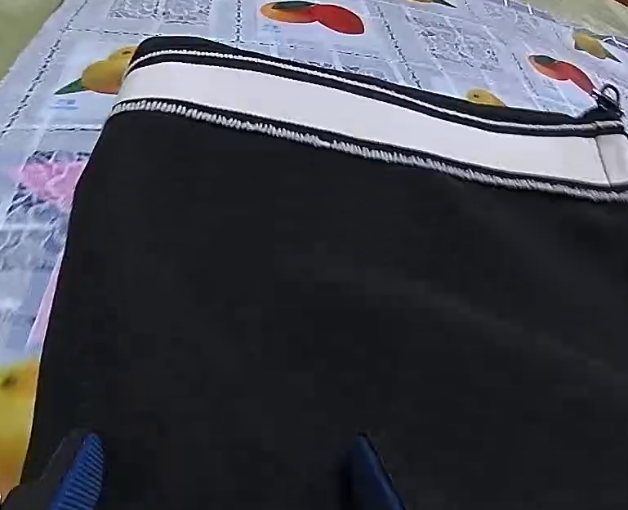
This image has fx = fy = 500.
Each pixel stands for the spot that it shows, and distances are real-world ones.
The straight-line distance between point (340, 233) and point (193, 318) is 64 mm.
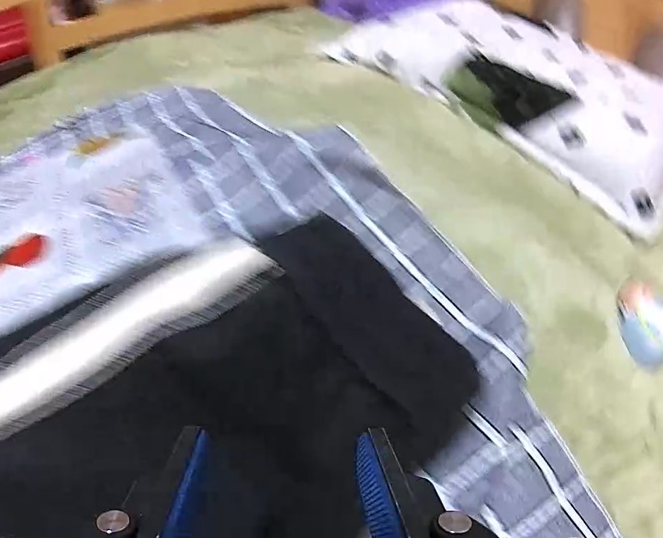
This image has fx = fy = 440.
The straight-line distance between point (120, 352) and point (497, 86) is 563 mm.
